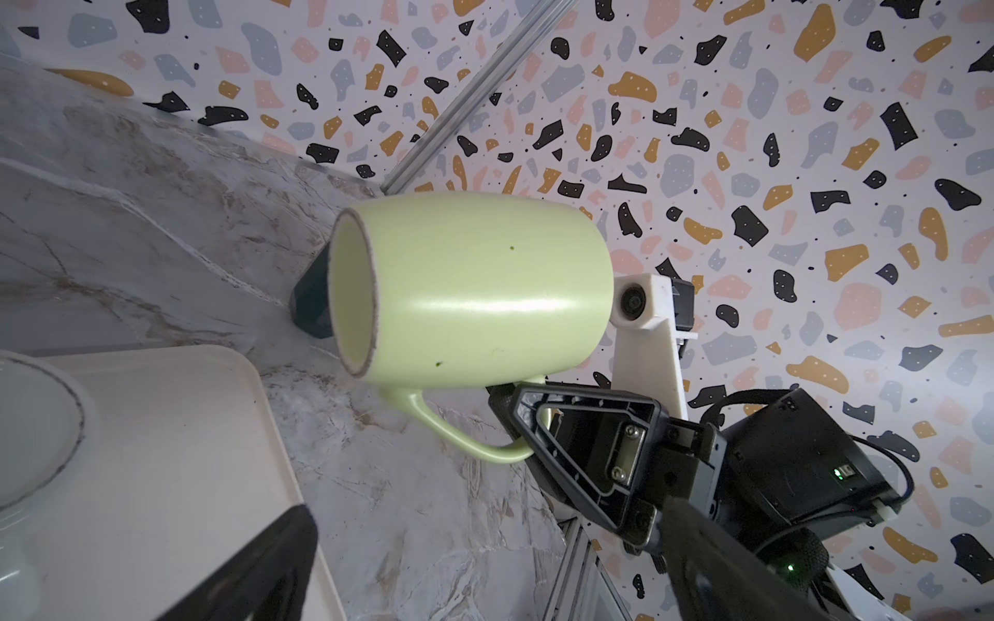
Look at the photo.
Query: From the spot where the gripper fingertips meet, where is the pale green glazed ceramic mug? I want three numbers in cm, along the camera axes x right, y down, z forward.
Result: [-0.7, -6.3, 2.0]
Query: what's the x/y/z offset of the handle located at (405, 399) from the fingertips in cm? camera axes: x right, y down, z forward
Result: [-3.2, -2.4, 3.6]
